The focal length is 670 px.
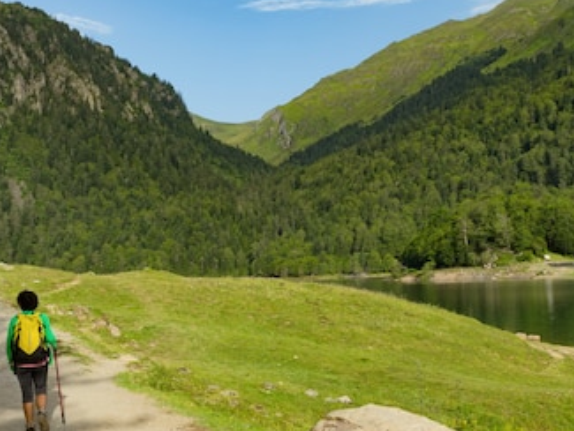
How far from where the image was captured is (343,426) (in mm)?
13207

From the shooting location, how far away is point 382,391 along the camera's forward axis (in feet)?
99.1

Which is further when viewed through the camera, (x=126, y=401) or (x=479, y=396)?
(x=479, y=396)

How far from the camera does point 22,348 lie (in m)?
17.6

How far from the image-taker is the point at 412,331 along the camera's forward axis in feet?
149

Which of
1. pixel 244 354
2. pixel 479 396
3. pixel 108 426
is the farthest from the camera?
pixel 244 354

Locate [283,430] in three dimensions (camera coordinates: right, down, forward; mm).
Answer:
(-65, 6933, 22030)

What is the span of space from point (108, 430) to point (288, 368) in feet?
53.0

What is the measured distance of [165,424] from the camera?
18.8 m

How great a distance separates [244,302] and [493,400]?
845 inches

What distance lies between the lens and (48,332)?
59.2 ft

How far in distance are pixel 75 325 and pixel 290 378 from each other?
42.1ft

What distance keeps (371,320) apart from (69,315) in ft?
63.7

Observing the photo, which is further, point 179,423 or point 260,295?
point 260,295

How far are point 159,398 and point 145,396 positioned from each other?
49 centimetres

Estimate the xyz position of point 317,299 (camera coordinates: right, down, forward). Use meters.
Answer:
(2.30, 6.20, 49.70)

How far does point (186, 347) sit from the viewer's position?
35.7 meters

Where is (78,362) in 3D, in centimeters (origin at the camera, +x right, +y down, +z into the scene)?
(-808, 578, 2741)

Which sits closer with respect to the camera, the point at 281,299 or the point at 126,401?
the point at 126,401

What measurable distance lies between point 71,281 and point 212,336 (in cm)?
1595

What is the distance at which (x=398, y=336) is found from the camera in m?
44.0

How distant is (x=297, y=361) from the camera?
35.1 metres

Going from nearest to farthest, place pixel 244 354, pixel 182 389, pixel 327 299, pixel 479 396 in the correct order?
pixel 182 389
pixel 479 396
pixel 244 354
pixel 327 299
